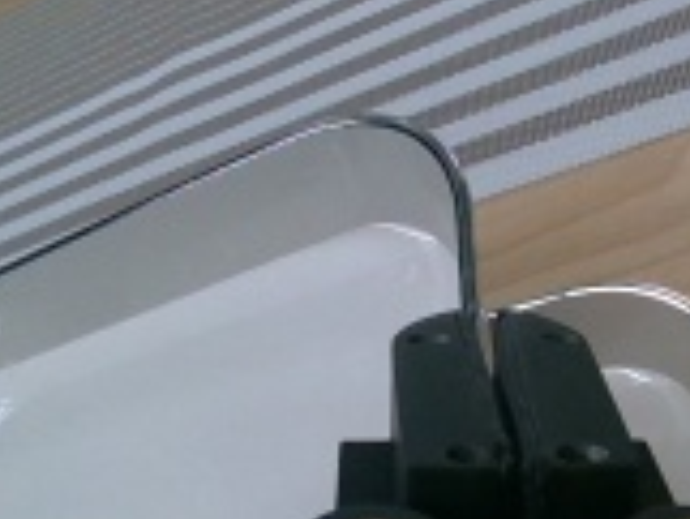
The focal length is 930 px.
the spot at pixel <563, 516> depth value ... 7 cm
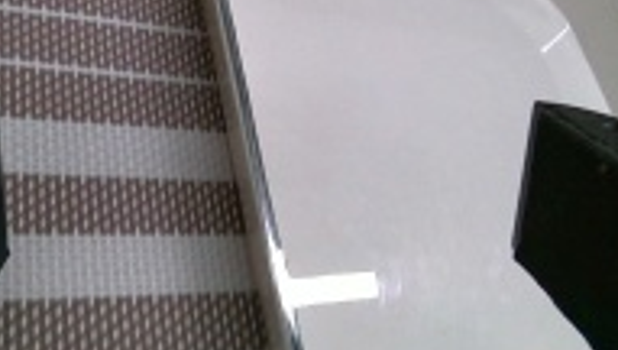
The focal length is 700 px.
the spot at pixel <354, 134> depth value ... 17 cm
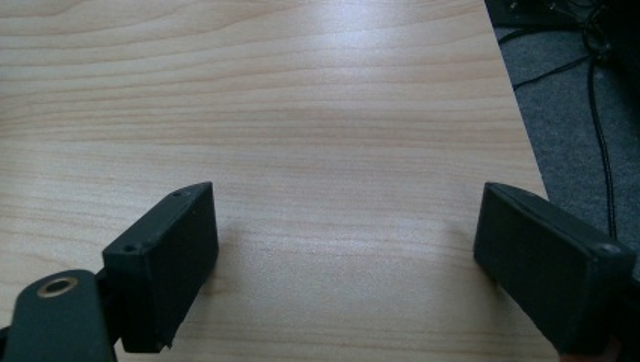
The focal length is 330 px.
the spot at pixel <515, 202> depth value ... 8 cm
